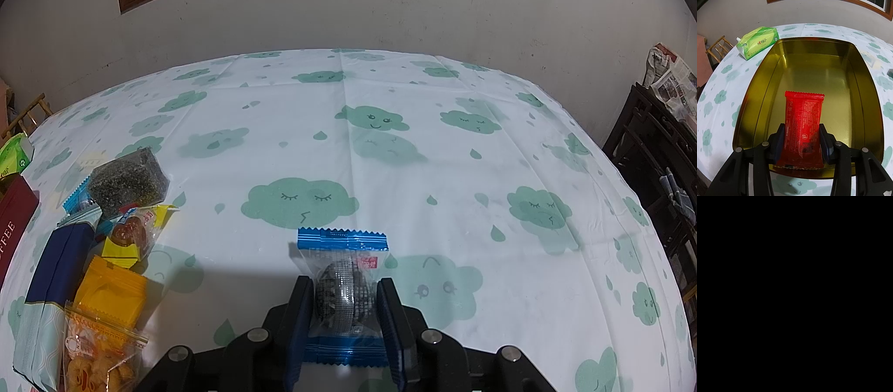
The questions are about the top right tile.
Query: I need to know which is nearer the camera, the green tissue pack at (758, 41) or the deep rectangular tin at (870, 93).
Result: The deep rectangular tin, it seems.
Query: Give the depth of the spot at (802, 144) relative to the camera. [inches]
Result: Maybe 3.8 in.
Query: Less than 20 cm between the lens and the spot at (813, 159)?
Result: yes
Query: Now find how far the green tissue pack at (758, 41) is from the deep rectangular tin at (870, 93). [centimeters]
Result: Around 31.0 cm.
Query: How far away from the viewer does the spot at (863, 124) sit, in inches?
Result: Around 4.6 in.
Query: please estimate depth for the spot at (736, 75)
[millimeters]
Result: About 226 mm.
